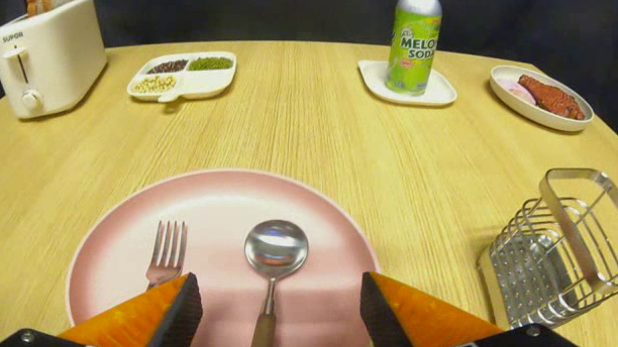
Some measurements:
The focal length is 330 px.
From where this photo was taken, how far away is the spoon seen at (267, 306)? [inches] Around 7.5 in
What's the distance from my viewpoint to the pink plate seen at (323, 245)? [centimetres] Around 23.2 cm
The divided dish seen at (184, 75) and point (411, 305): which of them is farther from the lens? The divided dish seen at (184, 75)
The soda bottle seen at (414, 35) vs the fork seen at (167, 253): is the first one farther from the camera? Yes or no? Yes
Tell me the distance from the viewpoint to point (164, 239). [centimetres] Around 22.5 cm
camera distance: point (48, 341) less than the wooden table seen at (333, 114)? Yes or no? Yes
